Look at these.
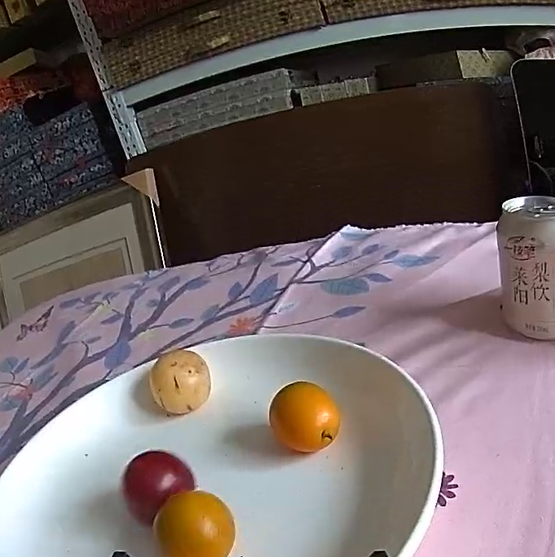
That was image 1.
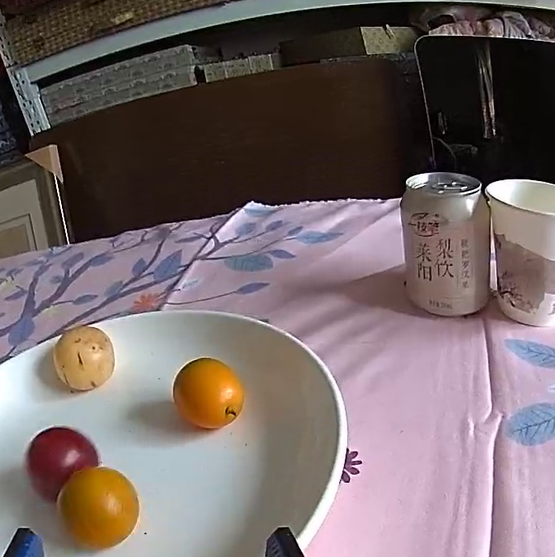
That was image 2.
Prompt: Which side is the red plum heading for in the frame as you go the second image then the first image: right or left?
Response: right

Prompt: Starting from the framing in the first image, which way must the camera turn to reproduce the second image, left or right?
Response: right

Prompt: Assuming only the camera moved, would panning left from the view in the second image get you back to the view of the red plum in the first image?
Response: yes

